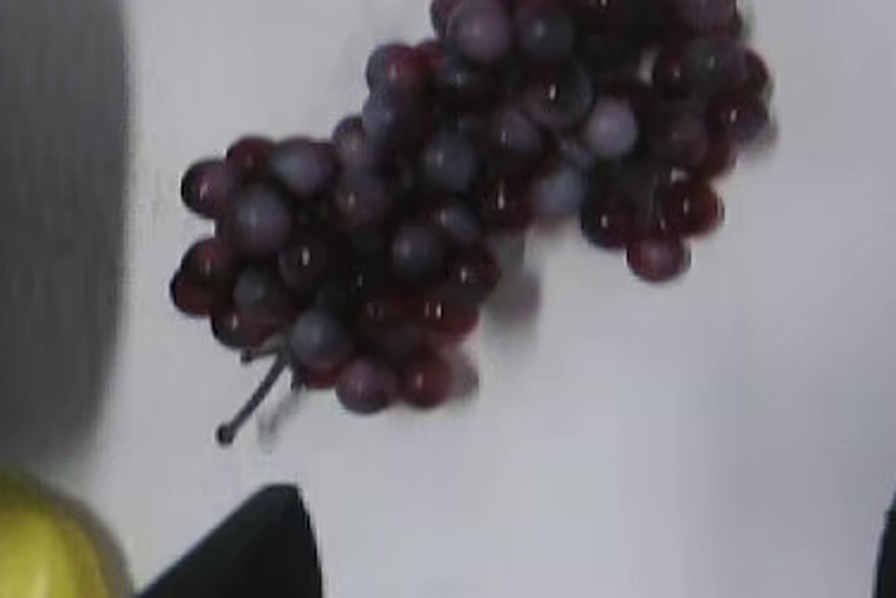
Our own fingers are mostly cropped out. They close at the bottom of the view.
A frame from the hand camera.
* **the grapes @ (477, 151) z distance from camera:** 297 mm
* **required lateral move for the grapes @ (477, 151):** Left
